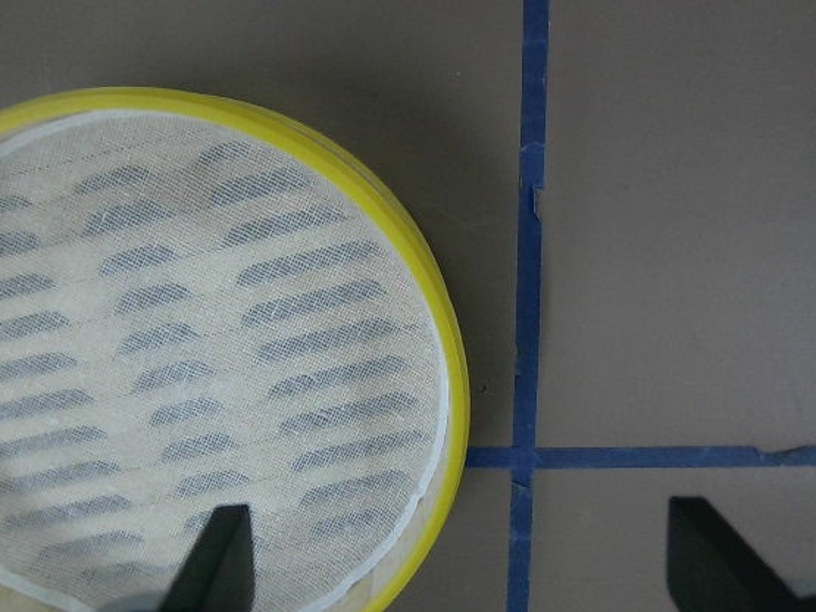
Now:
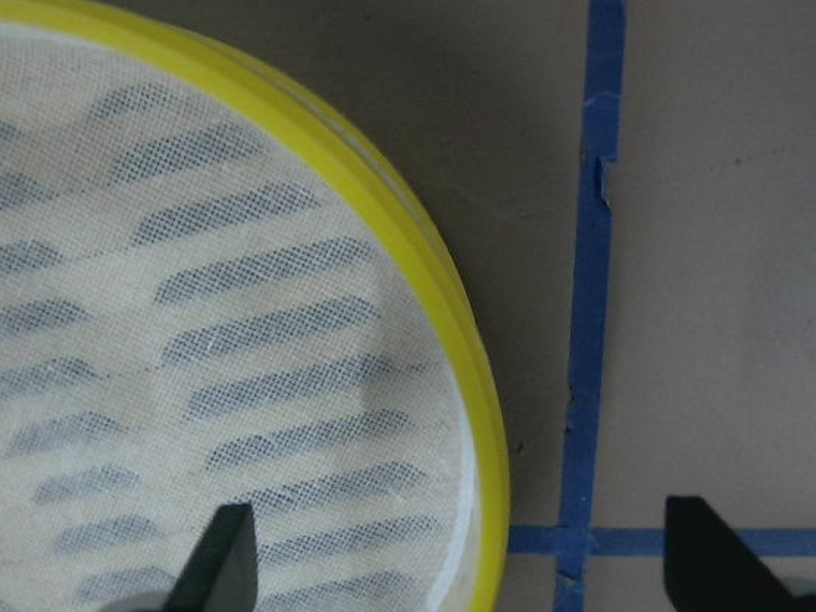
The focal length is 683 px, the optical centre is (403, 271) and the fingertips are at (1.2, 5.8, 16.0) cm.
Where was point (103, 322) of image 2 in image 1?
[202, 299]
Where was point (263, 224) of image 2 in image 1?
[309, 232]
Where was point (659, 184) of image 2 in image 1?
[573, 203]
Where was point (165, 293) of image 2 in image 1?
[244, 278]
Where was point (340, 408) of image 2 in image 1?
[359, 355]
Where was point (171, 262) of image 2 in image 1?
[248, 258]
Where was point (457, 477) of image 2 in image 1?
[438, 399]
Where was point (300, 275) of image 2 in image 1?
[333, 265]
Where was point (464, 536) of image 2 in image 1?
[442, 440]
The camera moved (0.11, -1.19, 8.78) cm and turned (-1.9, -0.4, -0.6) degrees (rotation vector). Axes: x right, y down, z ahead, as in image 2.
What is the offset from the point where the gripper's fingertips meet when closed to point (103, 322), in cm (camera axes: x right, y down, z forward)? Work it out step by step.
In image 1: (202, 299)
Lens distortion: small
Without the rotation = (202, 299) rotated by (1.9, 0.4, 0.6) degrees = (207, 274)
Shift in x = 207 - 103 = 104 px
Pixels from centre = 207 - 403 = -196 px
Depth = (focal length * move right - pixels from centre * move ahead) / shift = (683 * 0.11 - (-196) * 8.78) / 104 = (75.13 - (-1720.88)) / 104 = 1796.01 / 104 = 17.3 cm
Right of the camera = (x - centre x) * depth / focal length = (103 - 403) * 17.3 / 683 = -7.6 cm
Down from the camera = (y - centre y) * depth / focal length = (322 - 271) * 17.3 / 683 = 1.3 cm
Offset = (right, down, depth) - fingertips = (-7.6, 1.3, 17.3) - (1.2, 5.8, 16.0) = (-8.8, -4.5, 1.3) cm
If I closed now, would that point be between the fingertips? no
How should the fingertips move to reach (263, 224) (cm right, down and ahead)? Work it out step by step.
In image 1: (309, 232)
Lens distortion: small
Without the rotation = (309, 232) rotated by (1.9, 0.4, 0.6) degrees = (314, 208)
Shift in x = 314 - 263 = 51 px
Pixels from centre = 314 - 403 = -89 px
Depth = (focal length * move right - pixels from centre * move ahead) / shift = (683 * 0.11 - (-89) * 8.78) / 51 = (75.13 - (-781.42)) / 51 = 856.55 / 51 = 16.8 cm
Right of the camera = (x - centre x) * depth / focal length = (263 - 403) * 16.8 / 683 = -3.4 cm
Down from the camera = (y - centre y) * depth / focal length = (224 - 271) * 16.8 / 683 = -1.2 cm
Offset = (right, down, depth) - fingertips = (-3.4, -1.2, 16.8) - (1.2, 5.8, 16.0) = (-4.6, -7.0, 0.8) cm
If I closed now, would that point be between the fingertips? no
